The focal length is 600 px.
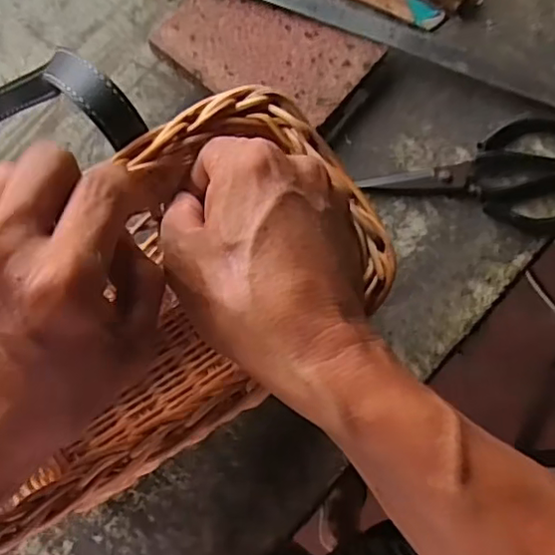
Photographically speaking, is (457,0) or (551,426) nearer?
(457,0)

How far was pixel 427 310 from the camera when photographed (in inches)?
22.43

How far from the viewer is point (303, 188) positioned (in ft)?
0.772

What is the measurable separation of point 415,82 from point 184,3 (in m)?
0.234

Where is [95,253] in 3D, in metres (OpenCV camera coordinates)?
(-0.059, -0.008, 0.192)

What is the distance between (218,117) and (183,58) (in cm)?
34.1

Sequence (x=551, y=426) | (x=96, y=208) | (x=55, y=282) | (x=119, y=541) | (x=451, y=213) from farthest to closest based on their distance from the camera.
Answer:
(x=551, y=426), (x=451, y=213), (x=119, y=541), (x=96, y=208), (x=55, y=282)

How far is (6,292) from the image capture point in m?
0.181

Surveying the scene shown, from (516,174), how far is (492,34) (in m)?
0.148

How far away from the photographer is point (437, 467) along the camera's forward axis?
19.8 cm

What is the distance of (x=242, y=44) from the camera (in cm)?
60.0

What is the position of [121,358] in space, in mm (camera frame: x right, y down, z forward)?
(-58, 30, 219)

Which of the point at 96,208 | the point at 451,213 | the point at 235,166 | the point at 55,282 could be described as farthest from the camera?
the point at 451,213

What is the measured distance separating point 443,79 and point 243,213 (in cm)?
46.6

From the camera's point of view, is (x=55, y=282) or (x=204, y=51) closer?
(x=55, y=282)

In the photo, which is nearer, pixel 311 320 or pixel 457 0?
pixel 311 320

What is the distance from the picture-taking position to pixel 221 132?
28.6 centimetres

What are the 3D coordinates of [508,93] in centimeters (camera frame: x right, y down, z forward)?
(21.4, -17.0, 61.9)

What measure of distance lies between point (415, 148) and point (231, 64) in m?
0.192

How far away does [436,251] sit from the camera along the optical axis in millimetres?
587

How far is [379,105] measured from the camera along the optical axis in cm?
61.5

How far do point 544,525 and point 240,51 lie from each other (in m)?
0.512

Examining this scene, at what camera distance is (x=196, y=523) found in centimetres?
51.6
